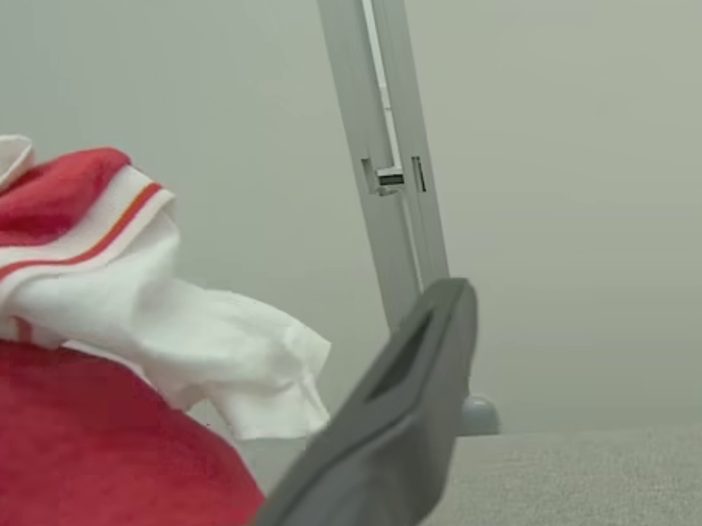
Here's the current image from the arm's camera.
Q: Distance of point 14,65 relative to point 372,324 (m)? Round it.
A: 0.43
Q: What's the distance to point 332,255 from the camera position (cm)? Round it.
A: 82
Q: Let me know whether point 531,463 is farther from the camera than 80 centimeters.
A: no
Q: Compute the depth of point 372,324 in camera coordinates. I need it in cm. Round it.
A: 83
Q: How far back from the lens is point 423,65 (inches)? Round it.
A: 28
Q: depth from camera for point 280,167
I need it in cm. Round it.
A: 81
